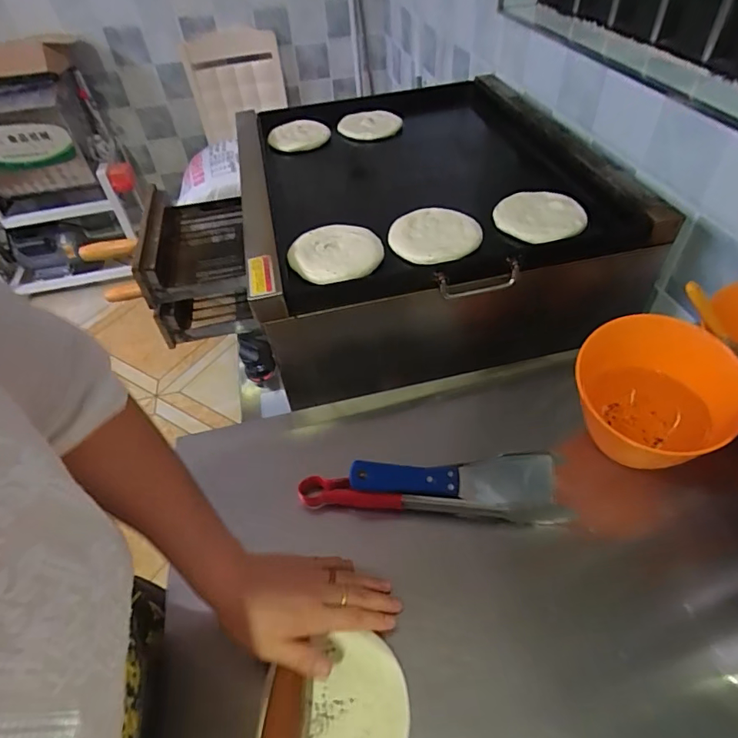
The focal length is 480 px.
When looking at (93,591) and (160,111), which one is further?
(160,111)

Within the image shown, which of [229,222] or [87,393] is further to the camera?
[229,222]

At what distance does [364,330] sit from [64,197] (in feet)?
5.721

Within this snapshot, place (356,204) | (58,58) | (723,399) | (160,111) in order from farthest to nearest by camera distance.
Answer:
(160,111), (58,58), (356,204), (723,399)

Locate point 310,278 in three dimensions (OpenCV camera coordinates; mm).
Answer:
(-77, -118, 629)

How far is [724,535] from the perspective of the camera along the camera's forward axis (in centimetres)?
55.2

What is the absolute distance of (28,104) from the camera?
149.8cm

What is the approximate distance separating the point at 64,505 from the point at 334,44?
7.533ft

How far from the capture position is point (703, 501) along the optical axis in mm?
581

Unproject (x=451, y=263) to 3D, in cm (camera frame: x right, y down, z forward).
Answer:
(10.7, -13.6, 62.2)

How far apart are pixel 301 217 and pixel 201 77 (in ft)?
4.800

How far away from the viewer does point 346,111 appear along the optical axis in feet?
3.340

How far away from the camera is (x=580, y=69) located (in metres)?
1.027

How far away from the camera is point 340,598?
17.35 inches

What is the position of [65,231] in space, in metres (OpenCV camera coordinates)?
(-1.209, -0.550, 1.925)

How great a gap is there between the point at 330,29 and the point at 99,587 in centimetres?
227.3

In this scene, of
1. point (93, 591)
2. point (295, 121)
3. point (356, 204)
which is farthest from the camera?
point (295, 121)

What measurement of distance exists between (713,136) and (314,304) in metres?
0.635

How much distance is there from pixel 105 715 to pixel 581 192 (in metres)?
0.798

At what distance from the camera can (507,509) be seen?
0.513 meters

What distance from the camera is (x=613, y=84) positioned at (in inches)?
34.39

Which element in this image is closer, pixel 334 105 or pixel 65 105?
pixel 334 105

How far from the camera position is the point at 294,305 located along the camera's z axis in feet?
1.968
